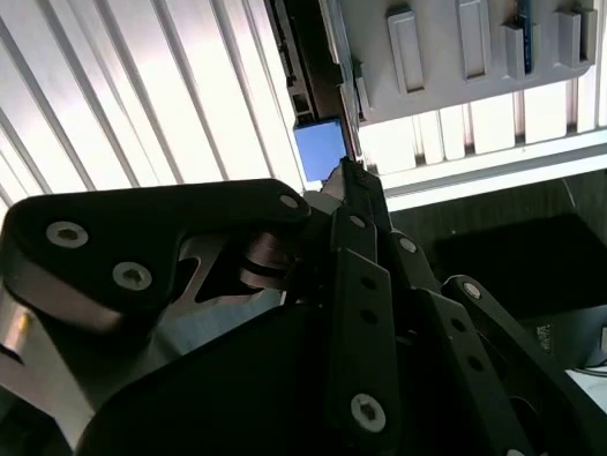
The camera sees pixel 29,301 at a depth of 7 centimetres.
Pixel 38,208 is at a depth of 8 centimetres.
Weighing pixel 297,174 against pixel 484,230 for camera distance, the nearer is pixel 297,174.
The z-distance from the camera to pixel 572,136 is 35 centimetres.
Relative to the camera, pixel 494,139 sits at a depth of 35 centimetres.
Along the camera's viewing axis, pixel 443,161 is 37 centimetres out.
